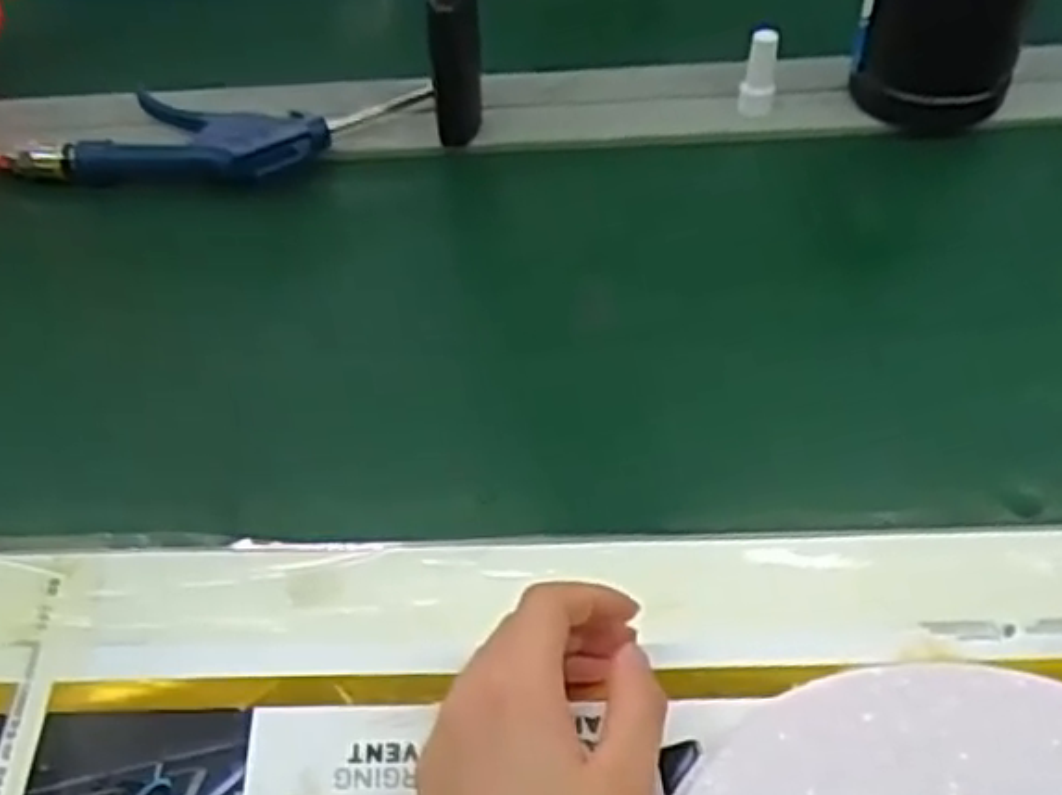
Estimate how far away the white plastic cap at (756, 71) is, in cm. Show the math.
Endpoints: (767, 27), (752, 117)
Real size ≈ 5.5 cm
Apparent size = √((767 - 752)² + (117 - 27)²) = 91 px
Focal length ≈ 1150 px
Depth = focal length · real size / apparent size = 1150 · 5.5 / 91 = 69.5 cm
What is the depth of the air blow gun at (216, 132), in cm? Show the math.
Endpoints: (0, 164), (433, 88)
Real size ≈ 27.0 cm
Apparent size = √((433 - 0)² + (164 - 88)²) = 440 px
Depth = focal length · real size / apparent size = 1150 · 27.0 / 440 = 70.6 cm
